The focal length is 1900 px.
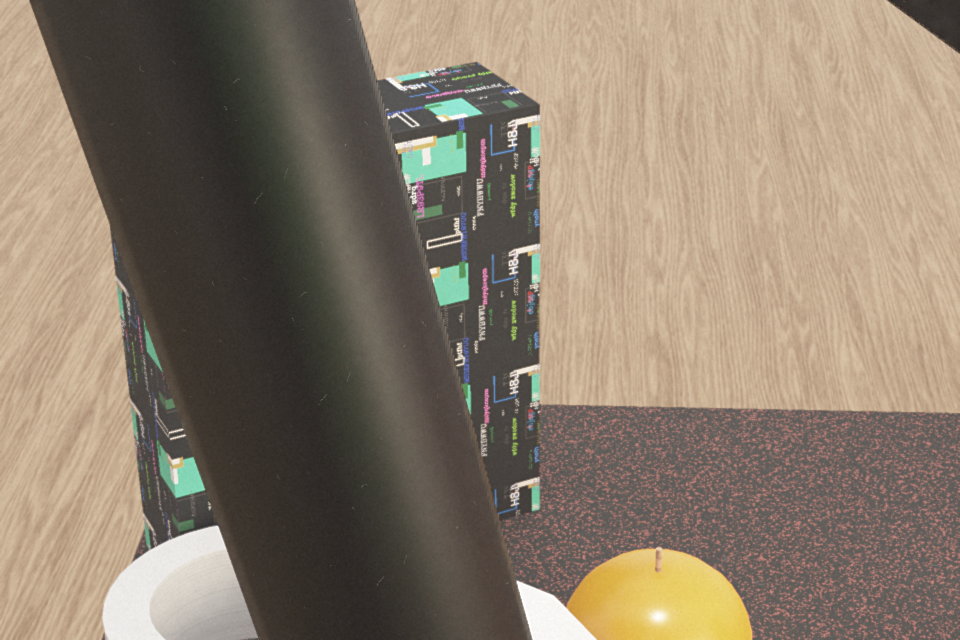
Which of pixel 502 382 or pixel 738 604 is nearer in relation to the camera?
pixel 738 604

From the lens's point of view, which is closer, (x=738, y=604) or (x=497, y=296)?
(x=738, y=604)

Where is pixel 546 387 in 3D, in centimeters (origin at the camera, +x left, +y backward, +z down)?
(-7.9, -224.0, 8.0)

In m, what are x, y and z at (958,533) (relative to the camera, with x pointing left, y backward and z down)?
(-0.223, -0.885, 0.100)

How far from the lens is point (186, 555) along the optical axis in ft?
2.605

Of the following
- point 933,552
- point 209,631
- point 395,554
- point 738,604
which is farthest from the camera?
point 933,552

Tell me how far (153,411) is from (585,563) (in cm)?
20.9

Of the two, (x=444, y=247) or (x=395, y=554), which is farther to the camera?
(x=444, y=247)

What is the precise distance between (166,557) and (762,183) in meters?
2.059

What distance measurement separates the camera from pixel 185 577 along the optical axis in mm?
792

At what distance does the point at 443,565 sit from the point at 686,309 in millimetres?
1943

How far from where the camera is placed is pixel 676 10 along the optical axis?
344.8 cm

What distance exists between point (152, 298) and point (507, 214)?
383 mm

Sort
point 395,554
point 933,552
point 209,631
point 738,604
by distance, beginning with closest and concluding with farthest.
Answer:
point 395,554, point 738,604, point 209,631, point 933,552

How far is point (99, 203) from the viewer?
2727 millimetres

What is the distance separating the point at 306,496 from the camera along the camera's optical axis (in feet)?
1.539

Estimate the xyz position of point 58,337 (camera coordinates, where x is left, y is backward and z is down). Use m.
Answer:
(0.526, -2.368, 0.022)

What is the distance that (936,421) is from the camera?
0.974 meters

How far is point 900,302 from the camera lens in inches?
95.27

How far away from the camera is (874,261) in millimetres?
2525

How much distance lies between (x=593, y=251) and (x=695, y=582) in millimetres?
1838

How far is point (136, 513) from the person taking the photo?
201.5 cm

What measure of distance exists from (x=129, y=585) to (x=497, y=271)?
0.208 meters
